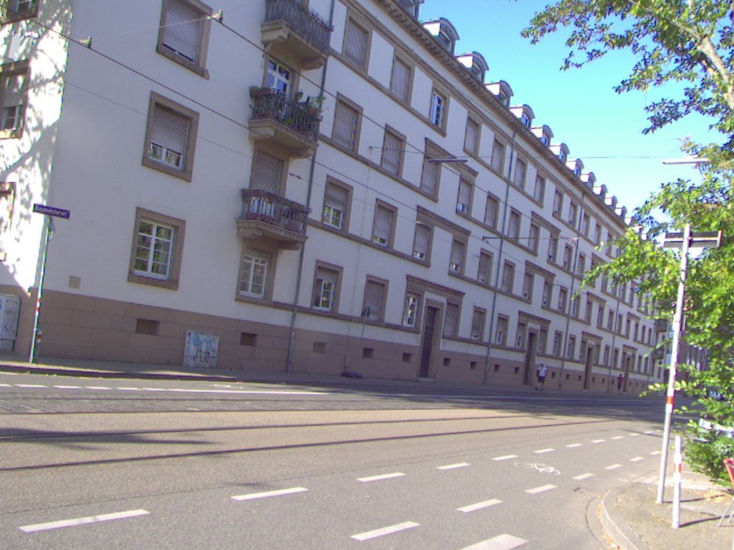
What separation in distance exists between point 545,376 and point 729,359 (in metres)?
36.3

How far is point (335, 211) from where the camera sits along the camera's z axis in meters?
28.4

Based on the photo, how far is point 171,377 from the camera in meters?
18.4

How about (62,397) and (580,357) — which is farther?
(580,357)

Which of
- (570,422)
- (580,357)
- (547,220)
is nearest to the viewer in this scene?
(570,422)

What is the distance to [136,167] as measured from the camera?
1980cm

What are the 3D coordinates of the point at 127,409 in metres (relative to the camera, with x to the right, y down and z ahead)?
(-3.96, 2.14, 11.32)

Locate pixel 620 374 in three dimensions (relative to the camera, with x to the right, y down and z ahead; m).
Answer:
(25.51, 9.58, 67.27)

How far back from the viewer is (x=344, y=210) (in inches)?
1109

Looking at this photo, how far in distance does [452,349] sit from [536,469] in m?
25.8

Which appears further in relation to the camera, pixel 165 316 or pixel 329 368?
pixel 329 368

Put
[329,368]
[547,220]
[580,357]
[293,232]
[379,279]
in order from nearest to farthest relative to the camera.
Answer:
1. [293,232]
2. [329,368]
3. [379,279]
4. [547,220]
5. [580,357]

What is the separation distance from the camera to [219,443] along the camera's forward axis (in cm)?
905

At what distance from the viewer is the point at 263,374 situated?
2342cm

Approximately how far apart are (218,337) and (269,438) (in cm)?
1277

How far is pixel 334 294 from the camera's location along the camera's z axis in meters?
27.9

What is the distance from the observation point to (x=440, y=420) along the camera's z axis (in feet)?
52.6

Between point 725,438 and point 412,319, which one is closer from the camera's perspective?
point 725,438

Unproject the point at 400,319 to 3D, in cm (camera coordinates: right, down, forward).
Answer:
(155, 202, 3184)

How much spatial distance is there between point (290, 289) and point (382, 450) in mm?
15560

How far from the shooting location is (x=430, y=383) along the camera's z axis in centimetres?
3378

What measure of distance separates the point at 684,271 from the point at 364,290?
21174 mm

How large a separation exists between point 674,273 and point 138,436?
7131 millimetres
